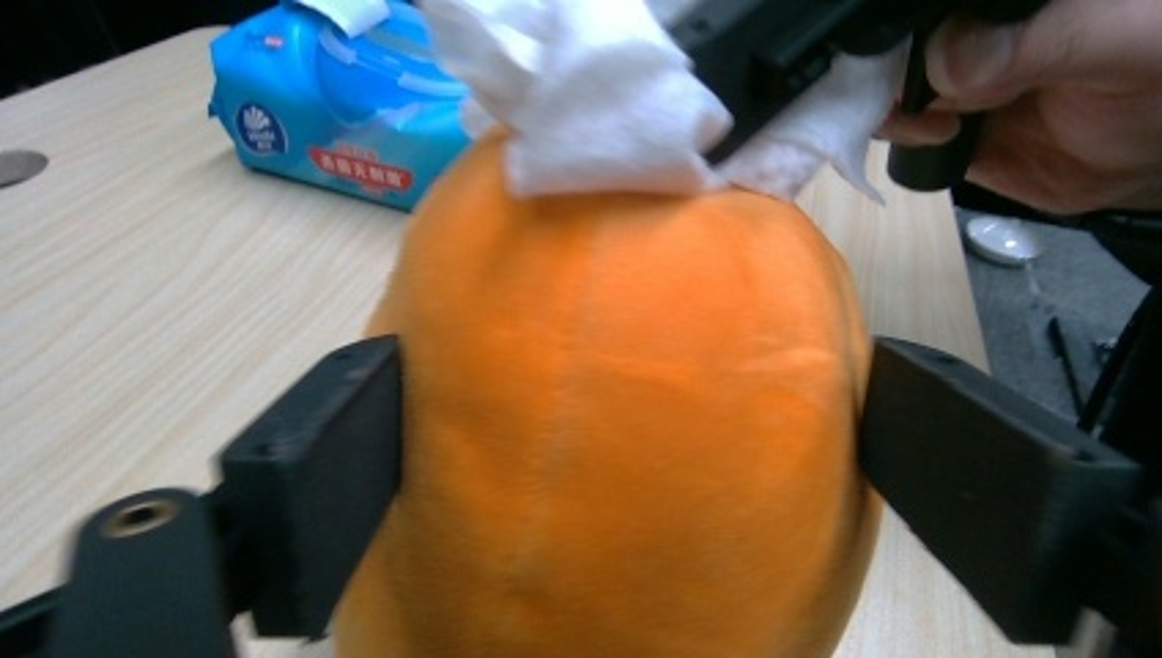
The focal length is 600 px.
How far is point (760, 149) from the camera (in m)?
0.11
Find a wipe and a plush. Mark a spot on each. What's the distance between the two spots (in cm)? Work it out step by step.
Wipe: at (574, 67), depth ≈ 7.9 cm
Plush: at (634, 514), depth ≈ 8.5 cm
Difference in the image plane ≈ 6.2 cm
Depth difference = 8.5 - 7.9 = 0.6 cm
Distance = sqrt(difference in the image plane^2 + depth difference^2) = sqrt(6.2^2 + 0.6^2) = 6.2 cm
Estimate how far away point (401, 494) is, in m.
0.09
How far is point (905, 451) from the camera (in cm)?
8.1
